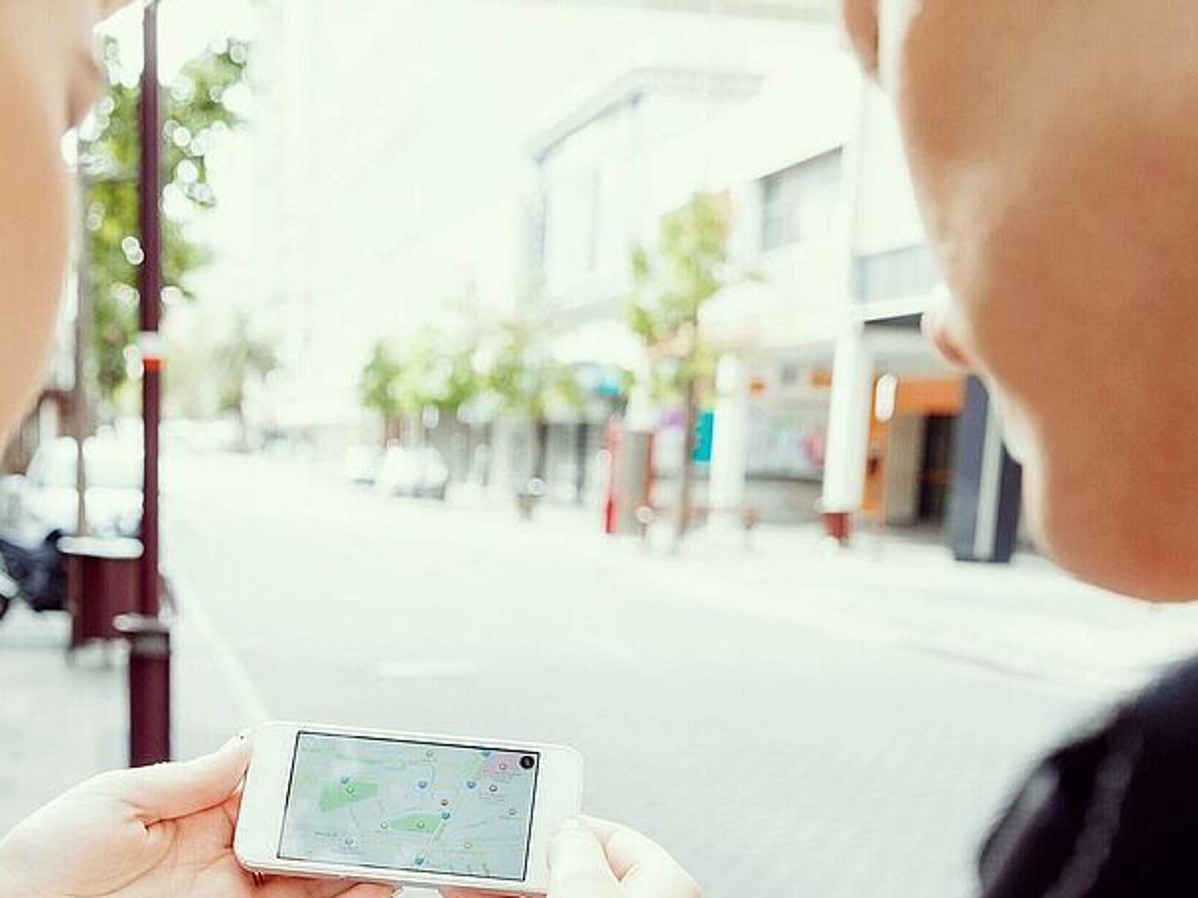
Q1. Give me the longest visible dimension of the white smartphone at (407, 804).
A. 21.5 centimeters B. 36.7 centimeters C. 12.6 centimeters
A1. C.

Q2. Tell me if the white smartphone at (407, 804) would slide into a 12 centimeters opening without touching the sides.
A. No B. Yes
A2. B.

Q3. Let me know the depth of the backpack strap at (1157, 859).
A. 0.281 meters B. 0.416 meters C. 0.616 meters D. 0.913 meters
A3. B.

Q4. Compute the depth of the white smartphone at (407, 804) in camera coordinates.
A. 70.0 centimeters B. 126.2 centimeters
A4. A.

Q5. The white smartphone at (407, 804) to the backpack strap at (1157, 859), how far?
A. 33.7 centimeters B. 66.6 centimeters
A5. A.

